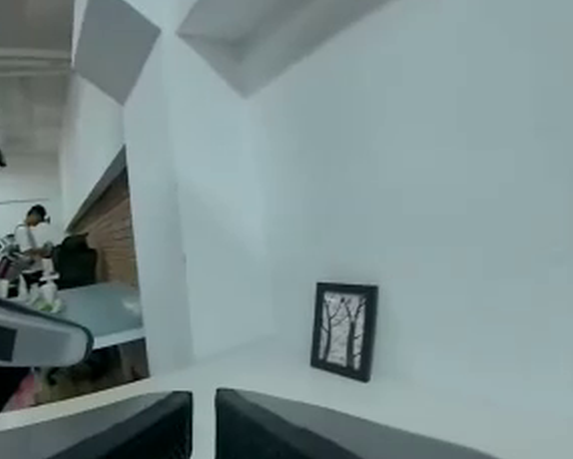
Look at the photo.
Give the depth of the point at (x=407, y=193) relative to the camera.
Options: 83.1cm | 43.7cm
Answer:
43.7cm
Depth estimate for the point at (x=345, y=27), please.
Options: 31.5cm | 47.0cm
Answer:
47.0cm
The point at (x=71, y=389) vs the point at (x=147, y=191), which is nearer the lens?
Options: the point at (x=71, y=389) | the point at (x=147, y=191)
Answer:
the point at (x=147, y=191)
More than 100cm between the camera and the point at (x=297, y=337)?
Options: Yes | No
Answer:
No
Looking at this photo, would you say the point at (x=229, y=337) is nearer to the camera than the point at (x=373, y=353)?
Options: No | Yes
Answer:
No
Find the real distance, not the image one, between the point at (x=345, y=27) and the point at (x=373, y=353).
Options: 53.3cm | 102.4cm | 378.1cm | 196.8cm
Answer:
53.3cm
